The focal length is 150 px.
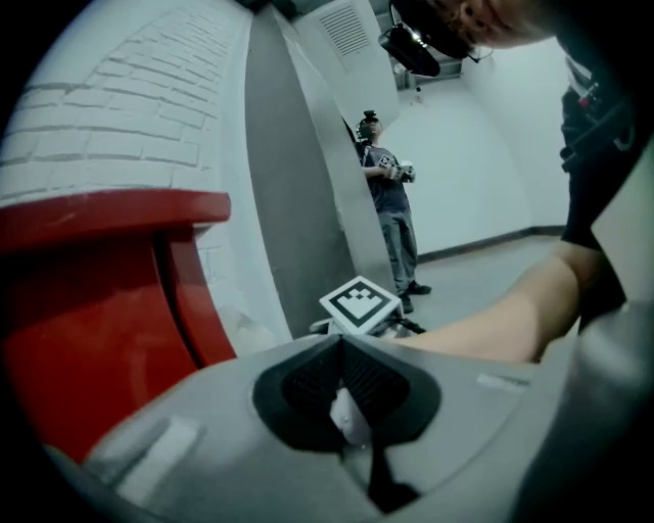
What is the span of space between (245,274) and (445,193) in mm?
3014

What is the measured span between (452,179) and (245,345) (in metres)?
3.187

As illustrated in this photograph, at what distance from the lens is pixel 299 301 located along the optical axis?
306 millimetres

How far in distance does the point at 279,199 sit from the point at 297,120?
0.584 ft

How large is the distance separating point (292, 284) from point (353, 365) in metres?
0.238

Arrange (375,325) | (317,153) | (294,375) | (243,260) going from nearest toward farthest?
(294,375) < (375,325) < (317,153) < (243,260)

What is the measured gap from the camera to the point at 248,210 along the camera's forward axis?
1.048ft

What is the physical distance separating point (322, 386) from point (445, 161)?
3208 mm

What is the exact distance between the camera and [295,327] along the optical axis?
1.055ft

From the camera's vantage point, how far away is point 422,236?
248.3 centimetres

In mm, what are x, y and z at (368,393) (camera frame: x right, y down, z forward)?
(21, 81, 76)

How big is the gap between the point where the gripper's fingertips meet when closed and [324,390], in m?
0.044

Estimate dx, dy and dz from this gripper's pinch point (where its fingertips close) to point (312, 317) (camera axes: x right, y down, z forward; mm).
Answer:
(-52, 60, 188)

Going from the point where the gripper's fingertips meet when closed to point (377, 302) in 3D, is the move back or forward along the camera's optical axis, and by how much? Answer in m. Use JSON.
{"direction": "forward", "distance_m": 0.042}

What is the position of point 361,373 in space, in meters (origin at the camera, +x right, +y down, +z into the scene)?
(0.017, 0.070, 0.083)

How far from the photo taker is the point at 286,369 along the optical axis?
0.063m

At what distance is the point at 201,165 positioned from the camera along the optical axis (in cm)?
24.6

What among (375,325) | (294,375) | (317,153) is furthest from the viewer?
(317,153)

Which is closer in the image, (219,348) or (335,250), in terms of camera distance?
(219,348)

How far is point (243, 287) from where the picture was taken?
297mm

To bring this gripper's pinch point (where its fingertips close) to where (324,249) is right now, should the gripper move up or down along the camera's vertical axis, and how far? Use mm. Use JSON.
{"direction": "up", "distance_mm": 73}

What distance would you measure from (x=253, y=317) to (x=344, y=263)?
232 mm

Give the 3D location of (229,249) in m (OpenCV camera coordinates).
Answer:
(-0.218, -0.023, 0.284)

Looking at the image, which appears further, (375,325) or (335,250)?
(335,250)

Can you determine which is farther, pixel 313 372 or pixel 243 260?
pixel 243 260

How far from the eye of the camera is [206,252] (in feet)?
0.801

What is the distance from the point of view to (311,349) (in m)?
0.085
